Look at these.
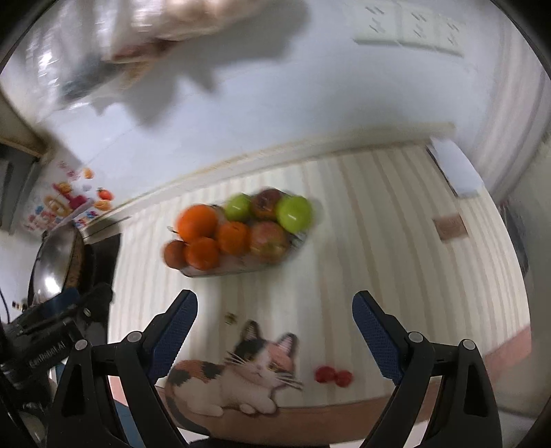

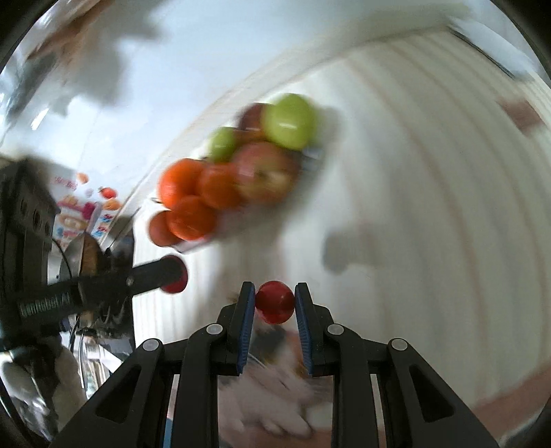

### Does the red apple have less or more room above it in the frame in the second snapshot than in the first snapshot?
less

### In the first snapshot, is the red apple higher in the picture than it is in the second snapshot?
no

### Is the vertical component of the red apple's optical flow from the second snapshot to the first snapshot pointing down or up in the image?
down

